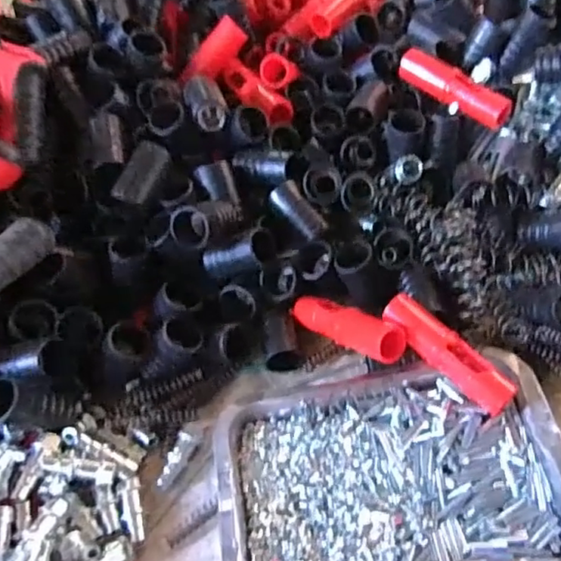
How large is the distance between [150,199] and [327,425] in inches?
10.53

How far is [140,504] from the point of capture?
1.506ft

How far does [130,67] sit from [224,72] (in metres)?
0.105

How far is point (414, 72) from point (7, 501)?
53.6cm

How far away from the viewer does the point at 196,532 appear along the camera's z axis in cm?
44.9

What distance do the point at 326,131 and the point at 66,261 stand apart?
0.289 meters

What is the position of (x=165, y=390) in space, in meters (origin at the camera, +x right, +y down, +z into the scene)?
(-0.094, 0.096, 0.507)

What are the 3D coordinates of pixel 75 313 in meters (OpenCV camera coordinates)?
(-0.172, 0.031, 0.528)

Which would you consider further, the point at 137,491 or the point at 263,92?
the point at 263,92

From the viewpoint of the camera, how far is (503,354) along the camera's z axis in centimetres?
46.3

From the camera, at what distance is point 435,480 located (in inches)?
16.38

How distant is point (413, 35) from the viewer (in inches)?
26.03

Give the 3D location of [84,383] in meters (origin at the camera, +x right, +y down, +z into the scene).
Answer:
(-0.168, 0.093, 0.530)

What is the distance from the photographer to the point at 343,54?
2.238 ft

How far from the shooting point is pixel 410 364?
18.57 inches

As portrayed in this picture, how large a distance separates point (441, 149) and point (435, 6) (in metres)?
0.188

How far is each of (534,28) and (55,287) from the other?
1.743ft

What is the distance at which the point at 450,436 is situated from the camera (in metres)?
0.431

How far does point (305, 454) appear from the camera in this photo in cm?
44.4
